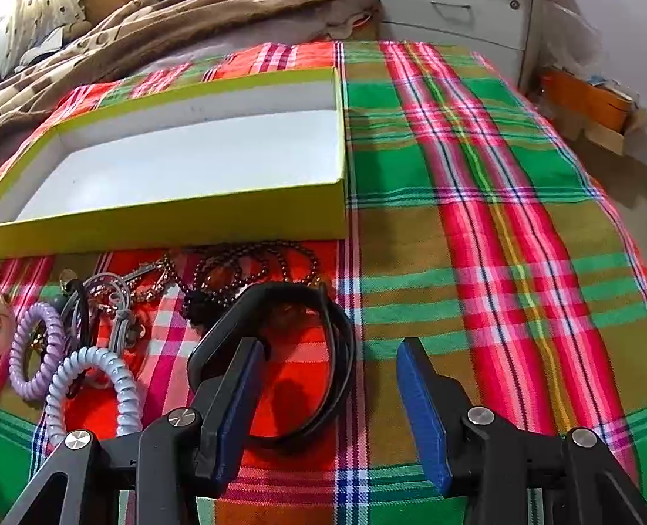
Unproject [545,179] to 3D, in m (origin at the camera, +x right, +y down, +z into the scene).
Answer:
(0.140, -0.052, 0.193)

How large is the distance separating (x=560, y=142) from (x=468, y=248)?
0.15m

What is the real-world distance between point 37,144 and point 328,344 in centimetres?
32.1

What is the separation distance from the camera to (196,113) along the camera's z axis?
0.27 metres

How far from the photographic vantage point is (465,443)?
71 millimetres

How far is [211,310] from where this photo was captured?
14.9 cm

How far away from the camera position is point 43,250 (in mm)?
184

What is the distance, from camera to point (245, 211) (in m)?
0.16

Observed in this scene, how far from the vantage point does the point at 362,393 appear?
0.13m

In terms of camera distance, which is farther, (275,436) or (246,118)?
(246,118)

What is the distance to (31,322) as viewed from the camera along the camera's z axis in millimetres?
146

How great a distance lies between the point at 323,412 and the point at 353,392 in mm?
17

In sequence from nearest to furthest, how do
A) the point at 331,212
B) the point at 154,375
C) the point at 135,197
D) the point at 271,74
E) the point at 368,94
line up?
the point at 154,375, the point at 331,212, the point at 135,197, the point at 271,74, the point at 368,94

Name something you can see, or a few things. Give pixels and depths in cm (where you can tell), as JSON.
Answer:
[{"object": "plaid cloth", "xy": [505, 274], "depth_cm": 15.3}, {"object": "black band", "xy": [324, 380]}, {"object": "grey nightstand", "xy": [458, 10], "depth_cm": 65.2}]

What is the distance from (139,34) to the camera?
53.1cm

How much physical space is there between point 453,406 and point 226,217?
0.407 feet

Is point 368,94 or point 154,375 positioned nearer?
point 154,375

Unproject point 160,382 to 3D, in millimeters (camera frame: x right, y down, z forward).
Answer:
(-66, 49, 131)
